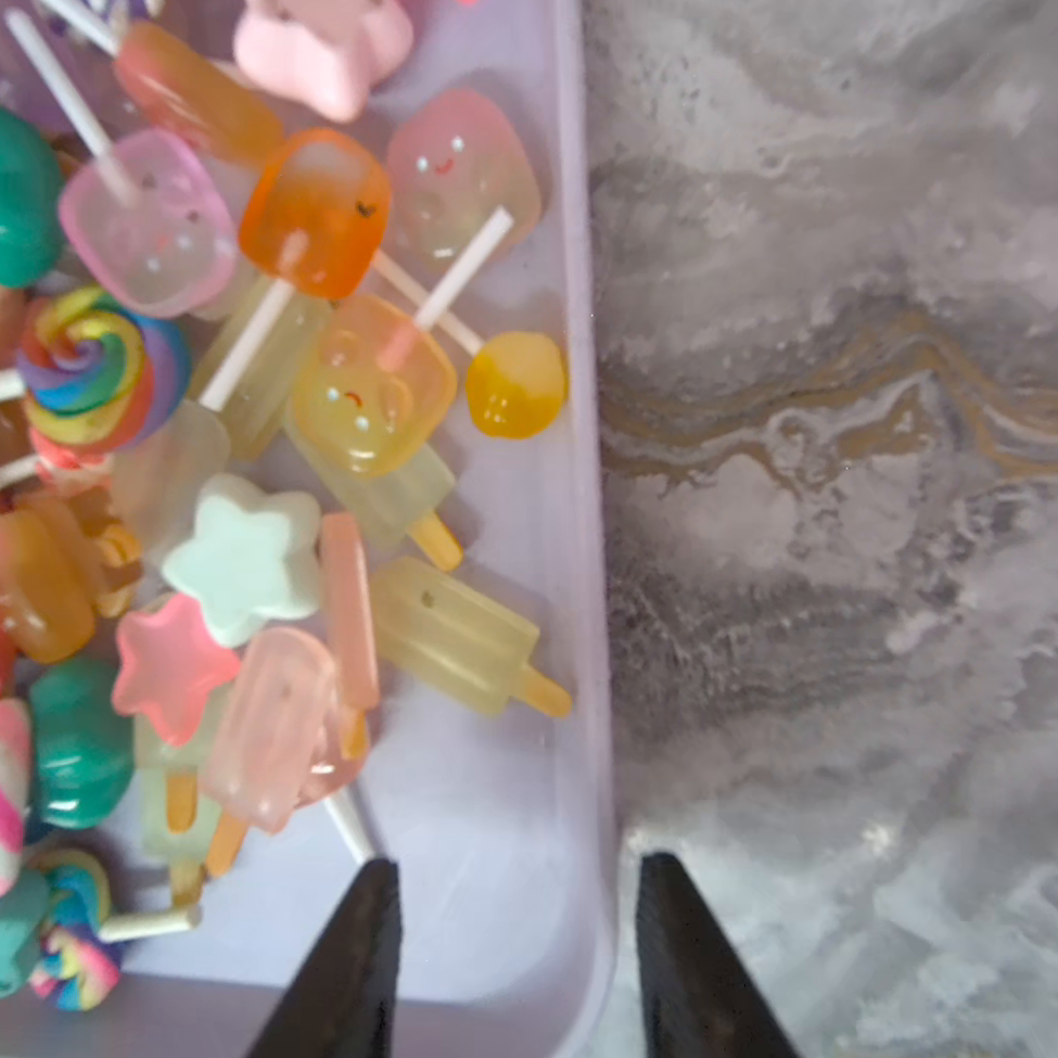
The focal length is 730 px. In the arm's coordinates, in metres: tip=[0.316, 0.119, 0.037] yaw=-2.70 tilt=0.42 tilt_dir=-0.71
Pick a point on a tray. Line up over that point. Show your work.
Tray: at (483, 797)
Going straight down, the gripper lands at: (541, 802)
Offset right in the image ≈ -0.010 m
Offset up in the image ≈ 0.000 m
Image right, in the arm's axes = (cos(yaw), sin(yaw)) = (cos(-2.70), sin(-2.70)) = (-0.904, -0.427)
Image up, in the arm's axes = (-sin(yaw), cos(yaw)) = (0.427, -0.904)
Move = offset right * image right + offset up * image up = -0.010 * (-0.904, -0.427) + 0.000 * (0.427, -0.904) = (0.009, 0.004) m
Target = tip + move = (0.316, 0.119) + (0.009, 0.004) = (0.325, 0.123) m
Length of the move = sqrt(0.009^2 + 0.004^2) = 0.010 m
Lined up before the move (within 0.02 m)? 0.010 < 0.02, so yes
